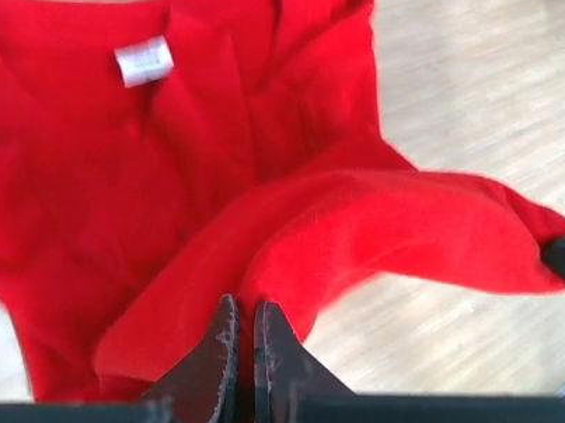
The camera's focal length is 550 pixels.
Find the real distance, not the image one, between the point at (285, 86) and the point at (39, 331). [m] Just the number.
0.190
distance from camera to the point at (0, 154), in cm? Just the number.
24.8
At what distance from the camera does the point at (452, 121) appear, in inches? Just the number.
16.6
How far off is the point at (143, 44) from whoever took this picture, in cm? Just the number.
28.0
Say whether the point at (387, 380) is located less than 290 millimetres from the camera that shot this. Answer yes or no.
No.
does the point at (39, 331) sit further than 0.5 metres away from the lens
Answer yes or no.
No.
